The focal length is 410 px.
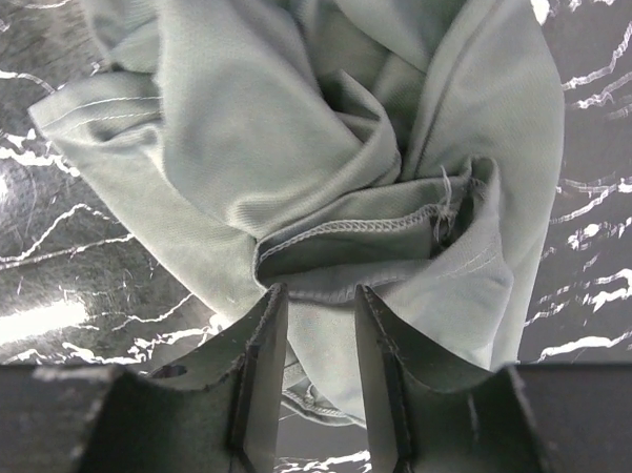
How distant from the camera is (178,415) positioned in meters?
0.046

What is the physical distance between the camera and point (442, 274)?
0.187 m

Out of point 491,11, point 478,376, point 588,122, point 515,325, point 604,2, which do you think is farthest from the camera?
point 515,325

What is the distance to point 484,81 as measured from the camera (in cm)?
17.0

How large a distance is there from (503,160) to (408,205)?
0.061m

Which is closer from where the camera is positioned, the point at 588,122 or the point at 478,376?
the point at 478,376

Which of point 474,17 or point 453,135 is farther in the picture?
point 453,135

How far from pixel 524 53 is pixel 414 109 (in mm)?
50

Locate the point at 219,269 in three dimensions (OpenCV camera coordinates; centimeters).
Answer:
(-5.6, 1.9, 24.0)

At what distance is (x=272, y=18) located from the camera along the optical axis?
14.6 cm

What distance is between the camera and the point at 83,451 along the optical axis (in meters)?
0.032

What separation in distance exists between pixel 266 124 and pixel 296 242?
51mm

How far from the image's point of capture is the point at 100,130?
168 millimetres

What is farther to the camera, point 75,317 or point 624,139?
point 75,317

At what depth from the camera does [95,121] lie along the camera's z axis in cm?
16.9

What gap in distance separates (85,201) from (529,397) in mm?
252

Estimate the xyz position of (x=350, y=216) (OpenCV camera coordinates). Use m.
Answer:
(0.015, -0.009, 0.174)

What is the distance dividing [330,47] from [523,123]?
0.311 ft

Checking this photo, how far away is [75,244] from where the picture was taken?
0.246 meters

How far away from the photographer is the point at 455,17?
16.0 centimetres

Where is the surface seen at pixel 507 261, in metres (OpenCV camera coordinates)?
(0.109, 0.014, 0.230)

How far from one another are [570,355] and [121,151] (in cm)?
32.3

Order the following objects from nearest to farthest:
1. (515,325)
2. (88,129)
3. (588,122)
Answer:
(88,129) → (588,122) → (515,325)
